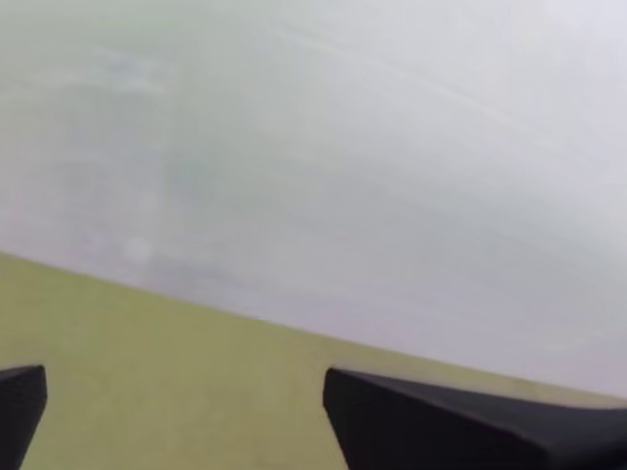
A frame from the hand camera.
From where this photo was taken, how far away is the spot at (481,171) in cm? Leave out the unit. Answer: 47.6
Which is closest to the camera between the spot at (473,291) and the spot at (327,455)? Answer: spot at (327,455)
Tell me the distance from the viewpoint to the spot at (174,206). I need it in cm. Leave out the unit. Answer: 49.8
